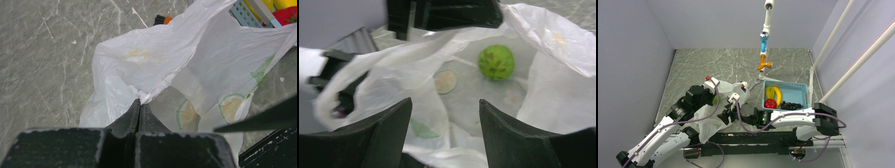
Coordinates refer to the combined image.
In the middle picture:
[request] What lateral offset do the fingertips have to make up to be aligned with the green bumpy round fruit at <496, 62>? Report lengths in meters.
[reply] 0.091 m to the right
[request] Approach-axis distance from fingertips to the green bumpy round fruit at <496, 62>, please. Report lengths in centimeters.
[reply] 12.9 cm
